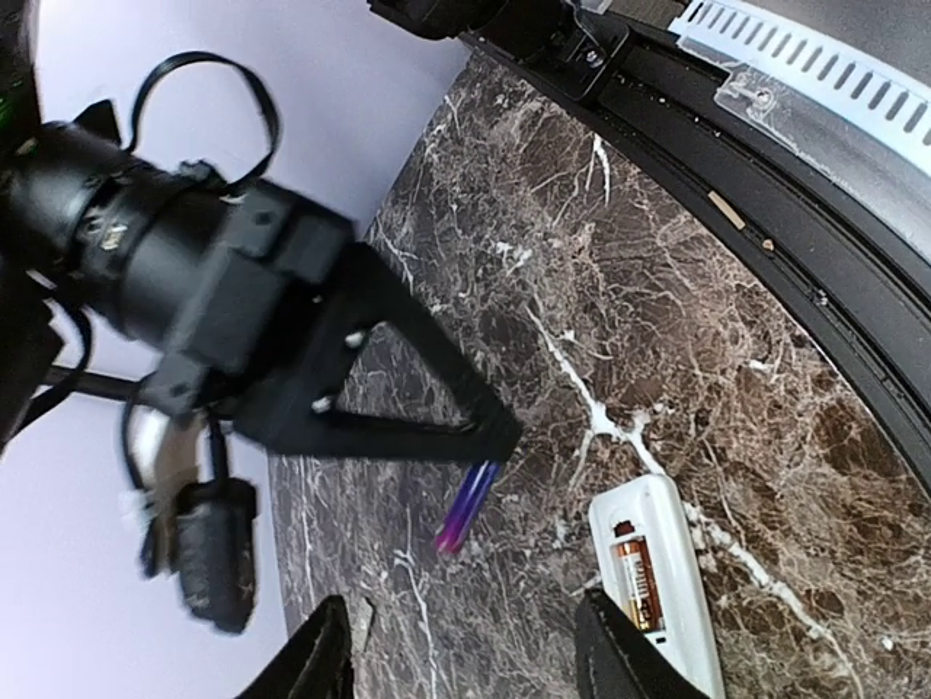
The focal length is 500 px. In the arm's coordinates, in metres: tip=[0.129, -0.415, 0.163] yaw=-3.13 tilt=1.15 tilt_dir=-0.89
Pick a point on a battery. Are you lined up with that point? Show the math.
Battery: at (645, 610)
Going straight down, the gripper lands at: (753, 551)
Offset right in the image: about -0.048 m
Offset up in the image: about -0.022 m
Image right, in the arm's axes = (cos(yaw), sin(yaw)) = (cos(-3.13), sin(-3.13)) = (-1.000, -0.012)
Image up, in the arm's axes = (-sin(yaw), cos(yaw)) = (0.012, -1.000)
Move = offset right * image right + offset up * image up = -0.048 * (-1.000, -0.012) + (-0.022) * (0.012, -1.000) = (0.048, 0.023) m
Goal = tip + move = (0.129, -0.415) + (0.048, 0.023) = (0.177, -0.392) m
Length of the move = sqrt(0.048^2 + 0.023^2) = 0.053 m
Lined up (within 0.02 m)? 0.053 >= 0.02, so no
